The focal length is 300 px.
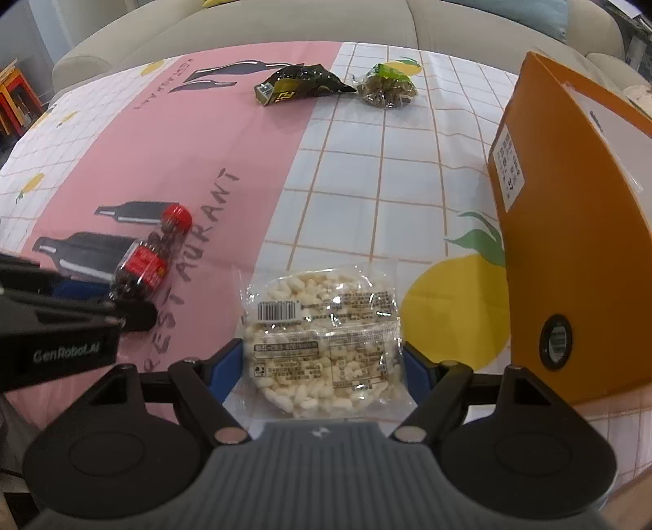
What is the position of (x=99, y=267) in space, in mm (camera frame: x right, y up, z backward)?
(-178, 6, -197)

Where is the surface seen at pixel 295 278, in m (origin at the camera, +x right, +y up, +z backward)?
(-0.013, -0.002, -0.145)

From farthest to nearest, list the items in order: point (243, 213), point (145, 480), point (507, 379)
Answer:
point (243, 213), point (507, 379), point (145, 480)

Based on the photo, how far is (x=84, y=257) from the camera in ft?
0.667

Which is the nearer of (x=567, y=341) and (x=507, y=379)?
(x=507, y=379)

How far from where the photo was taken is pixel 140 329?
0.524 ft

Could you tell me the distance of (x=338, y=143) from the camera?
0.248m

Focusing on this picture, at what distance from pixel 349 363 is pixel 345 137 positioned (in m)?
0.204

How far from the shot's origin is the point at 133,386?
6.8cm

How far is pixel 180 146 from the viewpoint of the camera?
0.262 meters

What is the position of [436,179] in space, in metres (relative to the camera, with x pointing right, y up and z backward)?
(0.091, 0.076, -0.223)

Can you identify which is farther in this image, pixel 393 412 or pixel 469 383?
pixel 393 412

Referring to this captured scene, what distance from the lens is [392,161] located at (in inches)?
9.23

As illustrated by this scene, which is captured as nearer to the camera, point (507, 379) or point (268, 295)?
point (507, 379)

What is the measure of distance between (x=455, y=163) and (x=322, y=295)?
18.0cm

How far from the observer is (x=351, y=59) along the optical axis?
34.2cm

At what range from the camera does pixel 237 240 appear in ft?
0.663

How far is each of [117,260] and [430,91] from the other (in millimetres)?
364

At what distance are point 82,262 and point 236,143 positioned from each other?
0.176 m

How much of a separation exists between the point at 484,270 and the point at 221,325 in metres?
0.171

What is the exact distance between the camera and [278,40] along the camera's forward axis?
1.357ft

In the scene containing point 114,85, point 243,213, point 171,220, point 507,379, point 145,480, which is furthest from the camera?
point 114,85

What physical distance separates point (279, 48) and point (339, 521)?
1.723 feet
